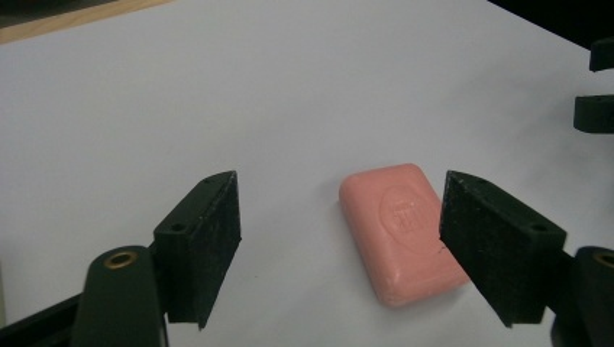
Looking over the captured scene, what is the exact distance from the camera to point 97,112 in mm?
242

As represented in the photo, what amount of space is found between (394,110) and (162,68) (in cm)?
20.5

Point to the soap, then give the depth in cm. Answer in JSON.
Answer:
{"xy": [401, 230], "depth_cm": 16.8}

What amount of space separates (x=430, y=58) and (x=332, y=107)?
0.418ft

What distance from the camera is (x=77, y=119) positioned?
0.237 meters

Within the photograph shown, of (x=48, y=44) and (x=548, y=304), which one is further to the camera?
(x=48, y=44)

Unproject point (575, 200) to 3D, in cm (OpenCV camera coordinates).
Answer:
(19.0, 1.9, 22.1)

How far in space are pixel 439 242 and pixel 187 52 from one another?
0.874 feet

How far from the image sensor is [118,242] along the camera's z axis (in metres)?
0.184

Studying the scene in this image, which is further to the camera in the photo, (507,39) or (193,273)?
(507,39)

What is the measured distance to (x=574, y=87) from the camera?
0.297 meters

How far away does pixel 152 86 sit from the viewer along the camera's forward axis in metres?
0.263

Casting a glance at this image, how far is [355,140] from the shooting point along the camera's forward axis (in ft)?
0.789

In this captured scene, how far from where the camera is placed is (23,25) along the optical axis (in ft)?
0.997

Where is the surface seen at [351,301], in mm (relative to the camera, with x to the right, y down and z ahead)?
(24, 70, 172)

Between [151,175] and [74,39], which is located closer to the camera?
[151,175]

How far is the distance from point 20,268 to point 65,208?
38 mm

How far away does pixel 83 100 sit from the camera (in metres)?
0.249
